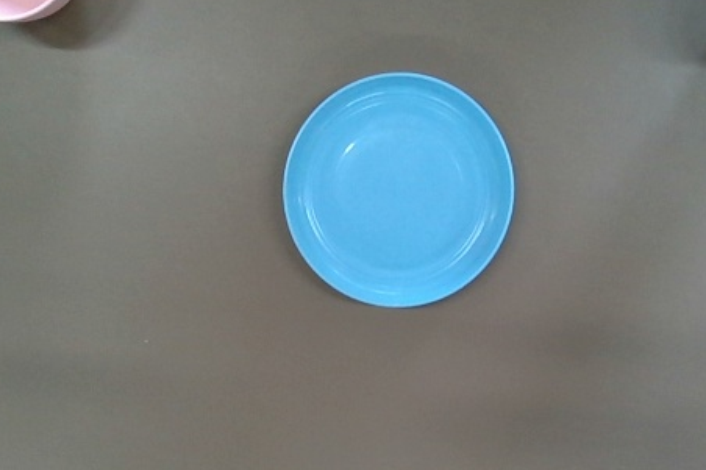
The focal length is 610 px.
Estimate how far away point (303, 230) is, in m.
0.54
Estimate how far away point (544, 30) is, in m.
0.51
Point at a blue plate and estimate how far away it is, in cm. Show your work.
Location: (400, 170)
Edge pixels: (399, 74), (399, 306)
Size in the image = 306 - 74 = 232 px
True size ≈ 20.1 cm
Depth = focal length × true size / size in the image = 610 × 20.1 / 232 = 52.8 cm
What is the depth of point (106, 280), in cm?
56.0
